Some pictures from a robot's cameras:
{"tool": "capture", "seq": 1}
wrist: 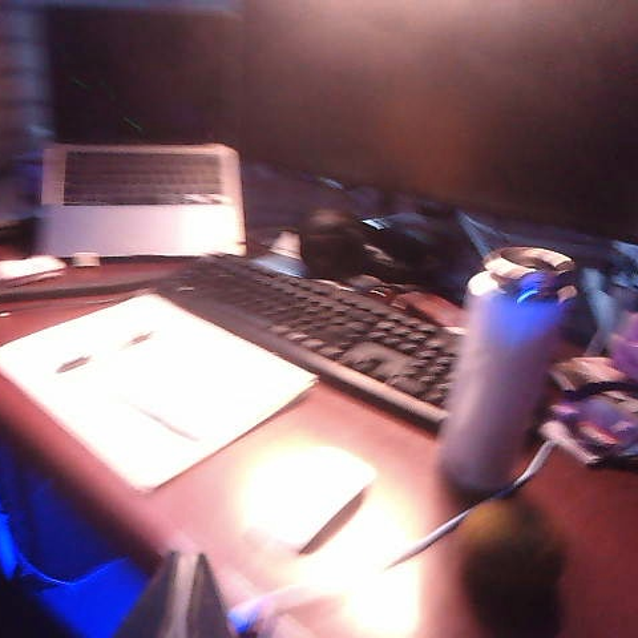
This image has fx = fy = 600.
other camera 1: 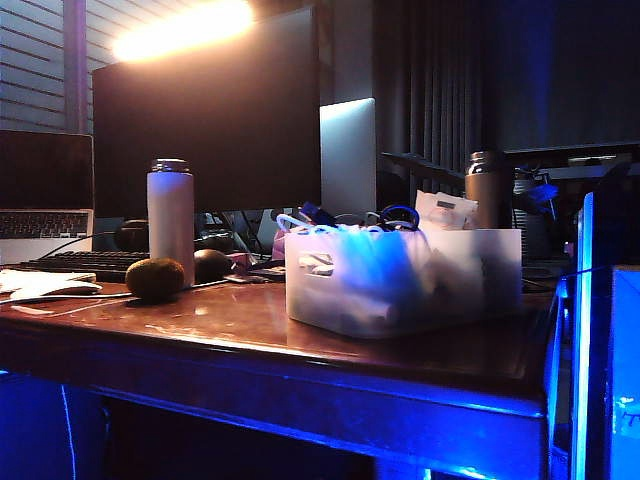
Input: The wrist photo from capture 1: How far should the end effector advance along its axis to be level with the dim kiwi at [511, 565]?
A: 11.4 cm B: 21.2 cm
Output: B
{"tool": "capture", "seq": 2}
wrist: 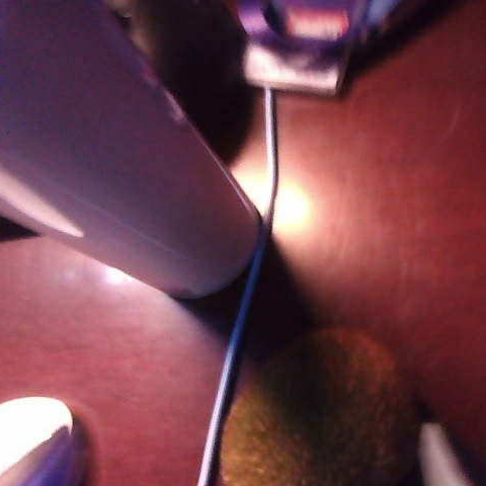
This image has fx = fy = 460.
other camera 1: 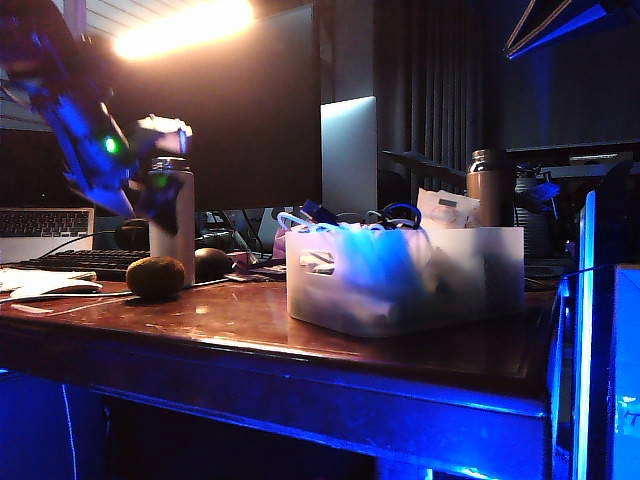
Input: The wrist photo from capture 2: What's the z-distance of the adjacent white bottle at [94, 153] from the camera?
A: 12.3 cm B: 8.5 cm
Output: A
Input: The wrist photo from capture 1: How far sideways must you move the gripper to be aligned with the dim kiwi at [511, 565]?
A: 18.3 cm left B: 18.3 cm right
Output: B
